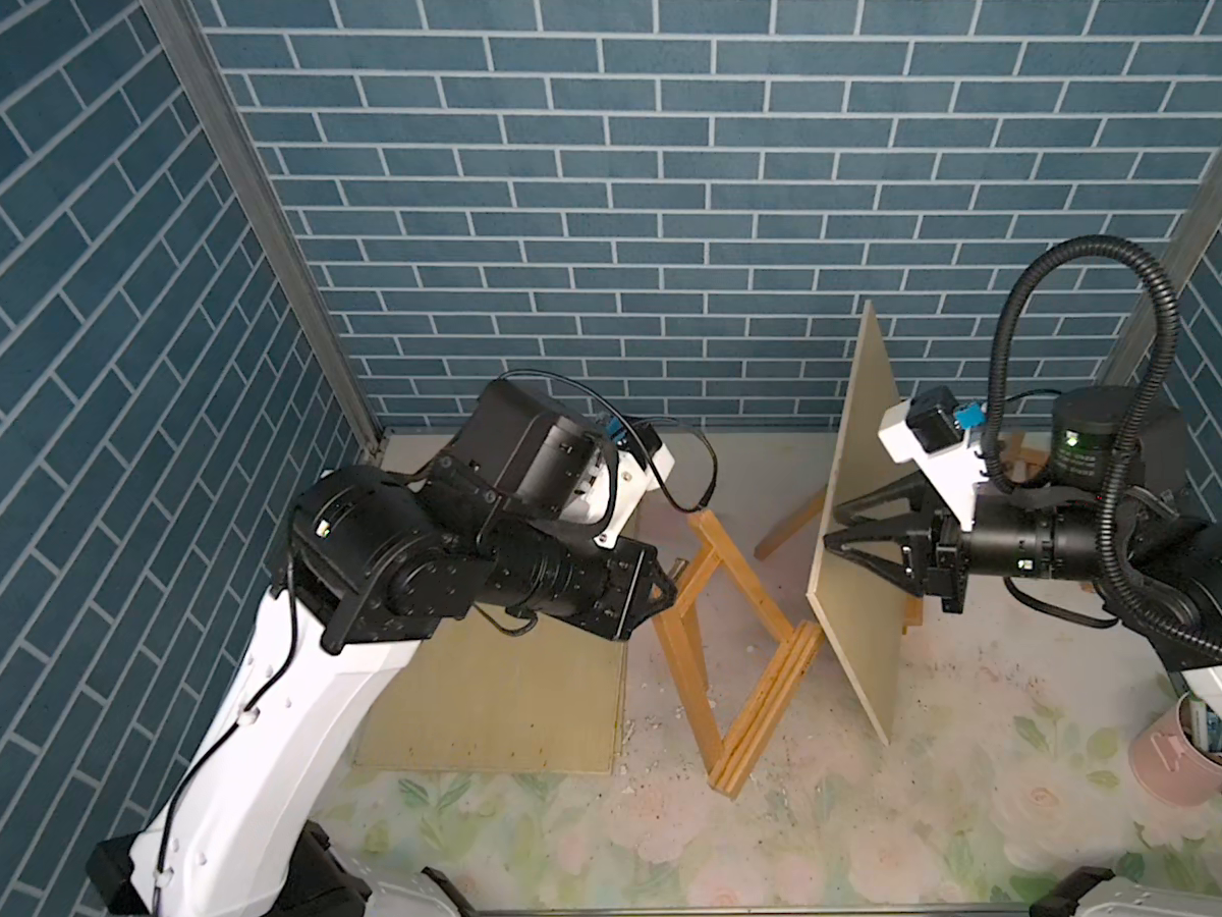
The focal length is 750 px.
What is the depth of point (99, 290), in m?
0.710
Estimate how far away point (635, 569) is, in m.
0.477
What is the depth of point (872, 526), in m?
0.529
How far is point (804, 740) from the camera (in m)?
0.908
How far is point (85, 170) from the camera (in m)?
0.696
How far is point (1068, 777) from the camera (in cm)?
89.0
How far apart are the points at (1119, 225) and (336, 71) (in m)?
0.988
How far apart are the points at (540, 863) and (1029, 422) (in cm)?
100.3
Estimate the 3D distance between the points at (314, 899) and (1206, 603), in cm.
52.7
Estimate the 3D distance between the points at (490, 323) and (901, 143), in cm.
61.2
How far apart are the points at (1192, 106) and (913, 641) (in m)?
0.718
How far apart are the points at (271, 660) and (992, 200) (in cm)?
95.6
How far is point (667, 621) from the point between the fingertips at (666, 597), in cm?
1.9
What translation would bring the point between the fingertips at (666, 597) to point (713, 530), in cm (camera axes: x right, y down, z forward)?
3.7, -5.1, 3.4
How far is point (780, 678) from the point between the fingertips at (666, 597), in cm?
20.7
